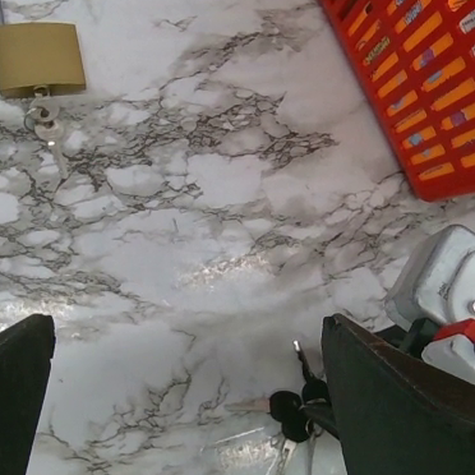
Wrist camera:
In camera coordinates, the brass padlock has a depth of 331 millimetres.
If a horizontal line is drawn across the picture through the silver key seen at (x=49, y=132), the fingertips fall below it.
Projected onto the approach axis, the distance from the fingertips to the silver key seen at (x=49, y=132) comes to 205 millimetres.
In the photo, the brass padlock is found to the left of the gripper.
